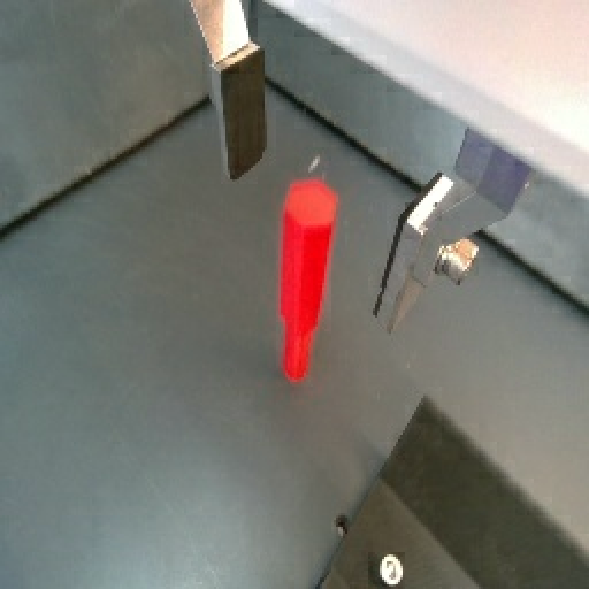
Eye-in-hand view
z offset the spot at pixel column 442, row 551 from the spot at pixel column 435, row 42: 11 cm
z offset the spot at pixel column 465, row 297 from the spot at pixel column 93, row 465: 7 cm
z offset the spot at pixel column 196, row 58 from the spot at pixel column 182, row 274: 8 cm
Euclidean the spot at pixel column 93, row 465–the spot at pixel column 435, row 42: 21 cm
the spot at pixel column 479, row 215 camera distance: 10 cm
